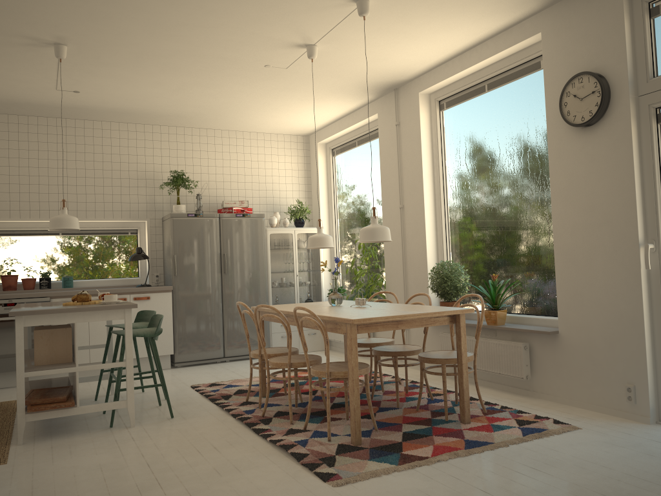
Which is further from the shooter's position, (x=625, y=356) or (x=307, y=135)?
(x=307, y=135)

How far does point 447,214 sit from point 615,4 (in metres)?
2.36

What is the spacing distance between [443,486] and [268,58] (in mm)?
3728

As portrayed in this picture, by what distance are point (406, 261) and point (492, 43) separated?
7.40 ft

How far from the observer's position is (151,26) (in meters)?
4.23

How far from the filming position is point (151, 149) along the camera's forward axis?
22.9 ft

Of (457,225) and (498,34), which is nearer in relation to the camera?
(498,34)

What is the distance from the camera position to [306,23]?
4.30 m

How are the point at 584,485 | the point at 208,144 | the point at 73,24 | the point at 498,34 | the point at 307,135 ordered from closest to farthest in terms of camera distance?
the point at 584,485, the point at 73,24, the point at 498,34, the point at 208,144, the point at 307,135

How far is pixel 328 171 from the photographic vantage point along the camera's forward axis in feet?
25.5

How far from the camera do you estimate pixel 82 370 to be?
12.8 ft

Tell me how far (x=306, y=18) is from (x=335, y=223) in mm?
3735

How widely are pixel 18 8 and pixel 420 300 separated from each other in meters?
4.12

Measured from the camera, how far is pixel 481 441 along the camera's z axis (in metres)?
3.36

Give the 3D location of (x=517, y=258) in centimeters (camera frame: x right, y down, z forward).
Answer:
(156, 12, 477)

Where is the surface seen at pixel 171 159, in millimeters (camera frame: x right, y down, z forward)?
(-1966, -1037, 7073)

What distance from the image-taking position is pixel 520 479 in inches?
109

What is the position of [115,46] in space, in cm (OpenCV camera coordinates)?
(-172, -158, 457)

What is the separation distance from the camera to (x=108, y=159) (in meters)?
6.74

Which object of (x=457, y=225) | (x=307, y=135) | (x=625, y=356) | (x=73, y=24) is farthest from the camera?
(x=307, y=135)

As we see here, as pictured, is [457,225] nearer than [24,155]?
Yes

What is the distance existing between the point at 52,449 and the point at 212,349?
3078 millimetres

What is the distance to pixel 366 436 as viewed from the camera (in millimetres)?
3535
